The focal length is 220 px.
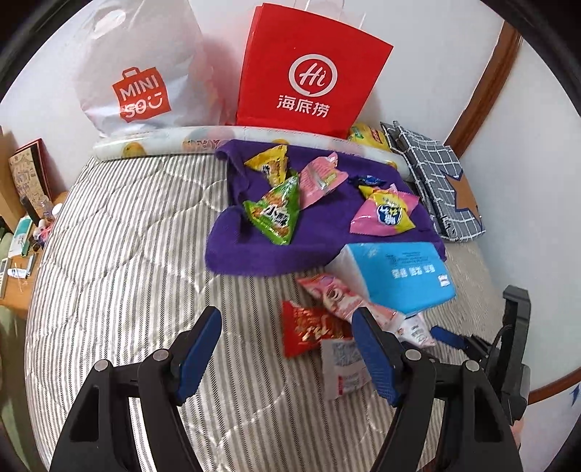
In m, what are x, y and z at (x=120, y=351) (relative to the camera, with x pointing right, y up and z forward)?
(-0.159, -0.095, 0.153)

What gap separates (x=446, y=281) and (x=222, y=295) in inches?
10.57

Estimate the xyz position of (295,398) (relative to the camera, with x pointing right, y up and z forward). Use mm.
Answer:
(8, -135, 175)

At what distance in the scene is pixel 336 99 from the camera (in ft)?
1.08

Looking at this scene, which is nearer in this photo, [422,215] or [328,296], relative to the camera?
[328,296]

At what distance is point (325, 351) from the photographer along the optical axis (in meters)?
0.18

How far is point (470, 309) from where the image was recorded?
0.30 meters

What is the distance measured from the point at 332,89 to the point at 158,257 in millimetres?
379

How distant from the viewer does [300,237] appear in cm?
27.6

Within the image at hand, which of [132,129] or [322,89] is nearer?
[132,129]

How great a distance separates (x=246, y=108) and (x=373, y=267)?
33.4 centimetres

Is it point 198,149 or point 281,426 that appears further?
point 198,149

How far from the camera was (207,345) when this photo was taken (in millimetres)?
92

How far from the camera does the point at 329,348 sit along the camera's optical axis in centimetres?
18.0

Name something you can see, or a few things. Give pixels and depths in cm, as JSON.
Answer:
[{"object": "striped mattress", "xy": [120, 261], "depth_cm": 20.2}]

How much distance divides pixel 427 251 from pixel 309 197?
0.17 m

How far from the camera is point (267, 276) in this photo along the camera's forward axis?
0.782ft

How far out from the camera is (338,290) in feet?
0.67
